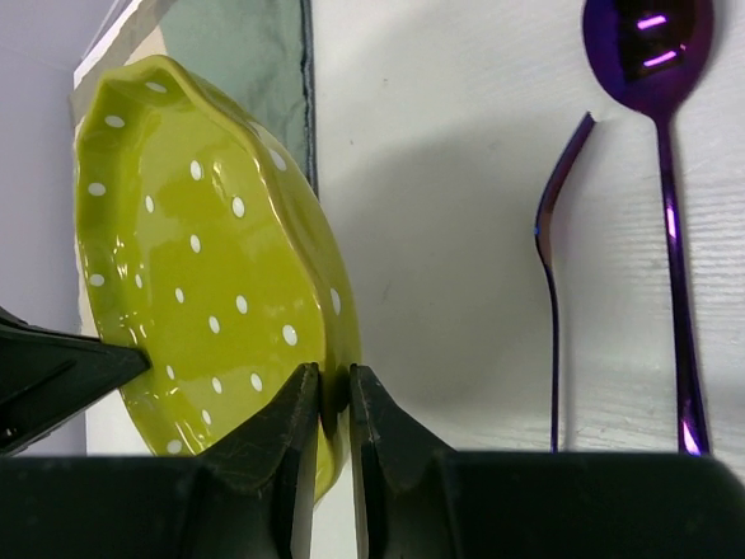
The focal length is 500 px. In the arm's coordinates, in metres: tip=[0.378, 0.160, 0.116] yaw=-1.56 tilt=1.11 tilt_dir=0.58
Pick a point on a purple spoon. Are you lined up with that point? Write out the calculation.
Purple spoon: pixel (662, 153)
Going straight down, the gripper lands at: (522, 347)
Gap right in the picture ~ 0.057 m
Gap up in the picture ~ 0.073 m
Picture right, in the arm's axes = (cos(yaw), sin(yaw)) = (cos(-1.56), sin(-1.56)) = (0.011, -1.000)
Picture up, in the arm's axes = (-sin(yaw), cos(yaw)) = (1.000, 0.011)
Move = gap right * picture right + gap up * picture up = 0.057 * (0.011, -1.000) + 0.073 * (1.000, 0.011) = (0.074, -0.056) m
Goal = tip + move = (0.378, 0.160) + (0.074, -0.056) = (0.452, 0.104) m
Distance to move = sqrt(0.074**2 + (-0.056)**2) = 0.093 m
Lined up (within 0.02 m)? 0.093 >= 0.02, so no
